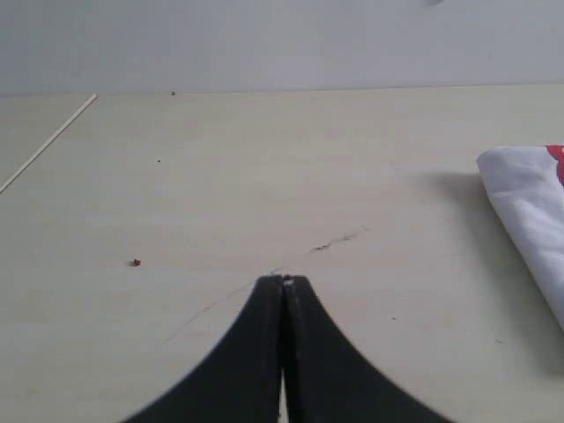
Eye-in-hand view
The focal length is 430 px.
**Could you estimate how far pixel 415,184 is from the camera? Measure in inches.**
17.8 inches.

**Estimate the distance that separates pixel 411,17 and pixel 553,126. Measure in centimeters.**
23.2 centimeters.

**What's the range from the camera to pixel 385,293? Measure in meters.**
0.337 meters.

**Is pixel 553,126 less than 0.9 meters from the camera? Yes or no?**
Yes.

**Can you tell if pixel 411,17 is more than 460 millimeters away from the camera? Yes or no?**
Yes.

